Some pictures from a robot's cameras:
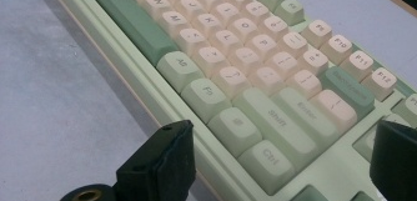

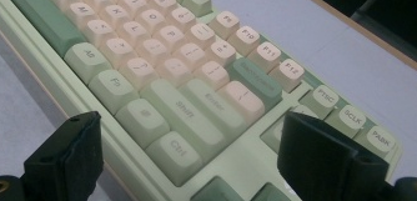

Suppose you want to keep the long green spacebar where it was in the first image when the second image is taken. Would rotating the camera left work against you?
No
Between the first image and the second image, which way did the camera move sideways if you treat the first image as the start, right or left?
Right
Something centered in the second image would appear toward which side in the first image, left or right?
Right
